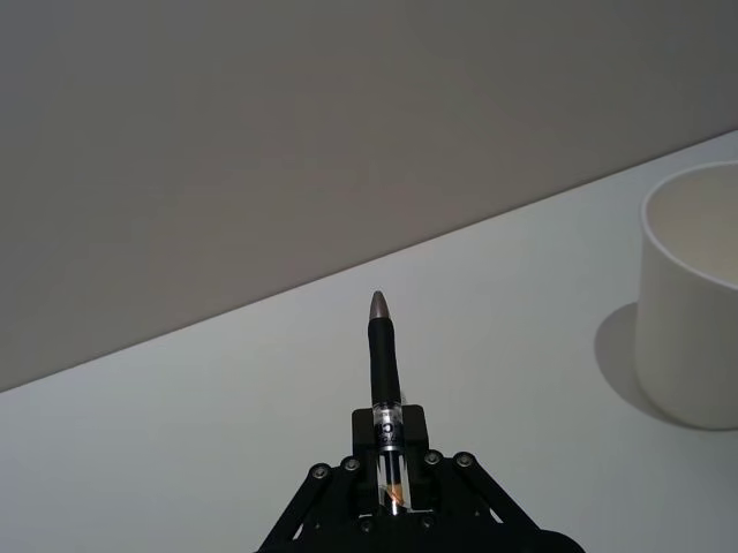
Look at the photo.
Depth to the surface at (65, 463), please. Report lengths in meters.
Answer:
Looks like 0.294 m.
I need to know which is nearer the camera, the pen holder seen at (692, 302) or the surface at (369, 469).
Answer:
The surface at (369, 469) is nearer.
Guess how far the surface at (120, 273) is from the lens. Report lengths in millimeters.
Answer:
The surface at (120, 273) sits about 334 mm away.
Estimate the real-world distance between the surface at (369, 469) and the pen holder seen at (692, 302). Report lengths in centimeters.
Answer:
13.8 cm or so.
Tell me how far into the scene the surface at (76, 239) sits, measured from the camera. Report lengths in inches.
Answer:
Its depth is about 12.2 in.
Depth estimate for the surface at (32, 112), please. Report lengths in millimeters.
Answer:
Estimated at 257 mm.
